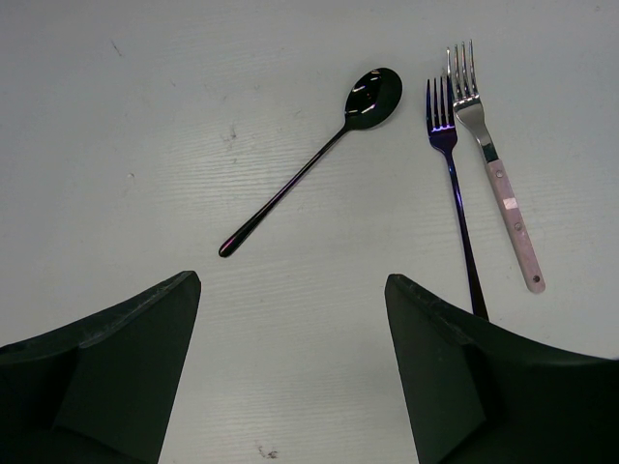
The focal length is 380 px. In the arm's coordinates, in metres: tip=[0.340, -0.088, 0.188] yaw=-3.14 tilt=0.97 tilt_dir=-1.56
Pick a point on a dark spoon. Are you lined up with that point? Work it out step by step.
Dark spoon: at (309, 164)
Where the gripper would land if lowered vertically: (301, 275)
Offset right in the image ≈ 0.007 m
Offset up in the image ≈ 0.094 m
Image right, in the arm's axes = (cos(yaw), sin(yaw)) = (cos(-3.14), sin(-3.14)) = (-1.000, -0.002)
Image up, in the arm's axes = (-sin(yaw), cos(yaw)) = (0.002, -1.000)
Move = offset right * image right + offset up * image up = 0.007 * (-1.000, -0.002) + 0.094 * (0.002, -1.000) = (-0.007, -0.094) m
Target = tip + move = (0.340, -0.088) + (-0.007, -0.094) = (0.333, -0.182) m
Distance to move = sqrt((-0.007)^2 + (-0.094)^2) = 0.094 m
Lined up (within 0.02 m)? 0.094 >= 0.02, so no
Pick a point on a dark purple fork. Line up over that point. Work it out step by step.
Dark purple fork: at (455, 193)
Where the gripper would land if lowered vertically: (301, 275)
Offset right in the image ≈ 0.129 m
Offset up in the image ≈ 0.069 m
Image right, in the arm's axes = (cos(yaw), sin(yaw)) = (cos(-3.14), sin(-3.14)) = (-1.000, -0.002)
Image up, in the arm's axes = (-sin(yaw), cos(yaw)) = (0.002, -1.000)
Move = offset right * image right + offset up * image up = 0.129 * (-1.000, -0.002) + 0.069 * (0.002, -1.000) = (-0.129, -0.069) m
Target = tip + move = (0.340, -0.088) + (-0.129, -0.069) = (0.211, -0.157) m
Distance to move = sqrt((-0.129)^2 + (-0.069)^2) = 0.146 m
Lined up before the move (within 0.02 m)? 0.146 >= 0.02, so no
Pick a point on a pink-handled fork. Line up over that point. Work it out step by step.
Pink-handled fork: at (498, 179)
Where the gripper would land if lowered vertically: (301, 275)
Offset right in the image ≈ 0.162 m
Offset up in the image ≈ 0.080 m
Image right, in the arm's axes = (cos(yaw), sin(yaw)) = (cos(-3.14), sin(-3.14)) = (-1.000, -0.002)
Image up, in the arm's axes = (-sin(yaw), cos(yaw)) = (0.002, -1.000)
Move = offset right * image right + offset up * image up = 0.162 * (-1.000, -0.002) + 0.080 * (0.002, -1.000) = (-0.162, -0.080) m
Target = tip + move = (0.340, -0.088) + (-0.162, -0.080) = (0.178, -0.168) m
Distance to move = sqrt((-0.162)^2 + (-0.080)^2) = 0.181 m
Lined up before the move (within 0.02 m)? 0.181 >= 0.02, so no
